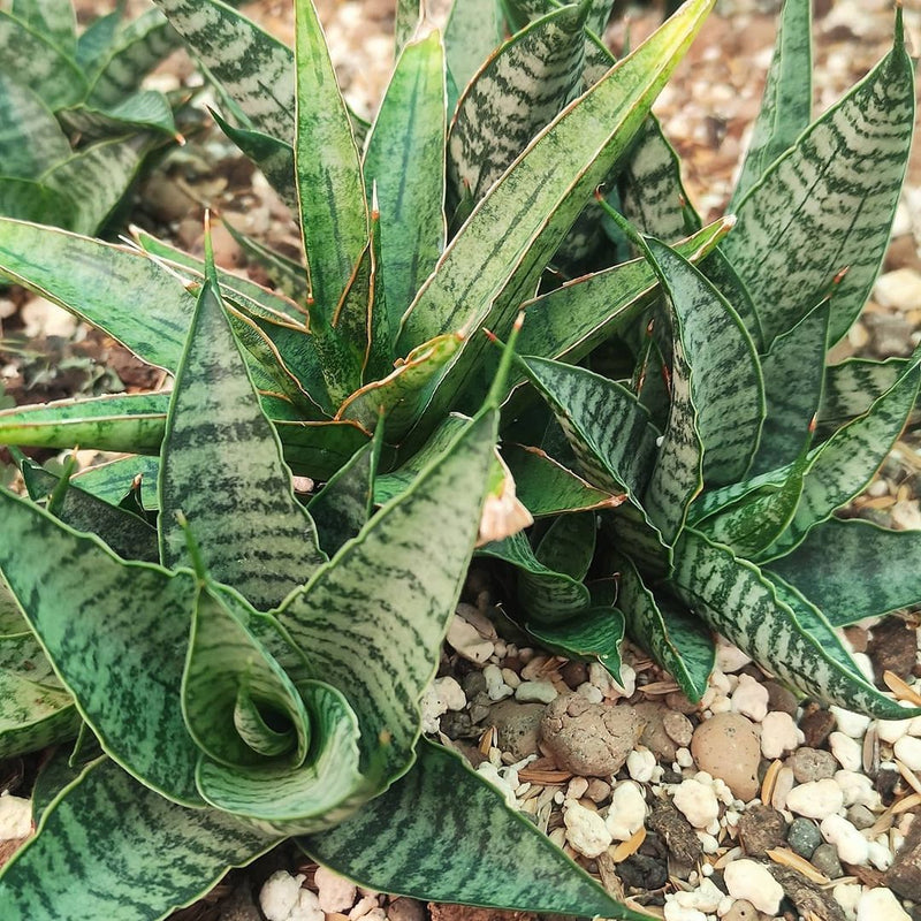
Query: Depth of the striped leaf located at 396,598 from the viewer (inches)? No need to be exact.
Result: 13 inches
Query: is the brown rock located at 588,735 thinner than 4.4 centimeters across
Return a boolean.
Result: True
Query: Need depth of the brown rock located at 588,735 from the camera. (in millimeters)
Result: 417 millimeters
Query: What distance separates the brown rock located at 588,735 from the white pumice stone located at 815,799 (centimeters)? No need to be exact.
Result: 6 centimeters
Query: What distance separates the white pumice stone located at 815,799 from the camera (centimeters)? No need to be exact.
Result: 42 centimeters
